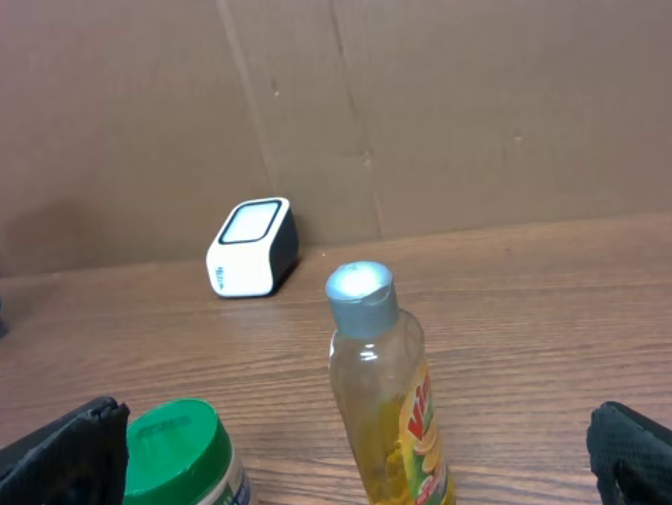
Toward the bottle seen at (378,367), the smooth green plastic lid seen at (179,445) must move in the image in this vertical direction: up.
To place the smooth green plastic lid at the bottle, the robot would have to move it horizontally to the right in the image.
